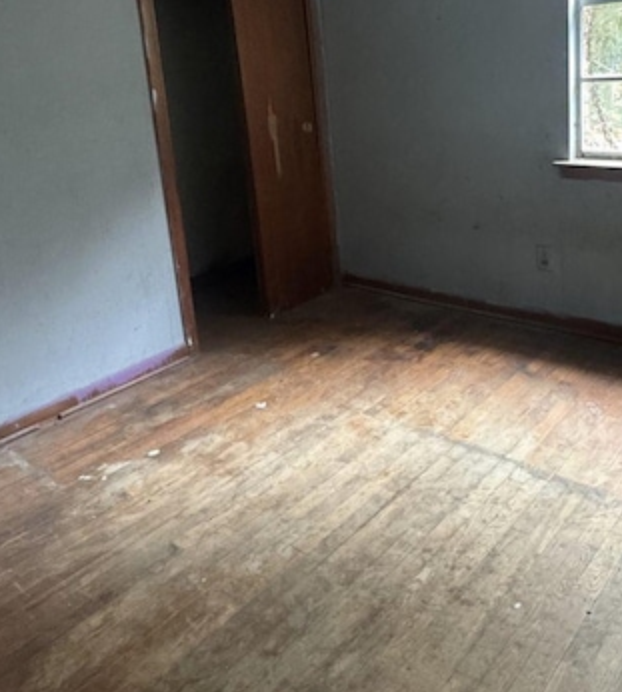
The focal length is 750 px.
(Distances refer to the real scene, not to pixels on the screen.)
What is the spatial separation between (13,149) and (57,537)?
1.51m

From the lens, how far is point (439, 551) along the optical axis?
7.09ft

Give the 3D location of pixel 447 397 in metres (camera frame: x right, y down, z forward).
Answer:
(0.58, 0.21, 3.09)

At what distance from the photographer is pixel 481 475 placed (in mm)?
2513

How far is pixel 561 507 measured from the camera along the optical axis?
7.48 feet

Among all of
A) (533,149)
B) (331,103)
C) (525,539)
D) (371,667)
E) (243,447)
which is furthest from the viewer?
(331,103)

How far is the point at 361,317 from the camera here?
4126 mm

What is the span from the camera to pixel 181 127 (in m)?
4.86

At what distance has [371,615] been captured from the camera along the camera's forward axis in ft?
6.43

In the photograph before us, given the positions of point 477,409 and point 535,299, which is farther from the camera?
point 535,299

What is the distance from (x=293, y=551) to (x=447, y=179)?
2327mm

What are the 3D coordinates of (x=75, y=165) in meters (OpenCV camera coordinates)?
(-0.96, -0.76, 3.24)

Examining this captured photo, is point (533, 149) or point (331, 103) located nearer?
point (533, 149)

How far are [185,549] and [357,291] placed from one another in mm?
2506

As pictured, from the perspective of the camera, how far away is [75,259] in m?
3.31

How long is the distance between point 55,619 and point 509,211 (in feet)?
8.75

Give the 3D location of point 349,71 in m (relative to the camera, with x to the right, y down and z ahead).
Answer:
(0.22, -1.53, 4.11)

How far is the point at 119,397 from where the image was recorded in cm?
348

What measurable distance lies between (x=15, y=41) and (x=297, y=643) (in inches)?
96.1

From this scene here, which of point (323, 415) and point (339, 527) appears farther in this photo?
point (323, 415)

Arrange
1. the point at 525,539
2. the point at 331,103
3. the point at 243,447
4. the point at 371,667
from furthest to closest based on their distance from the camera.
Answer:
the point at 331,103, the point at 243,447, the point at 525,539, the point at 371,667

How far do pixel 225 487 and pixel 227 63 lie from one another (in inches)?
132

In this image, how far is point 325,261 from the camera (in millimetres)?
4535
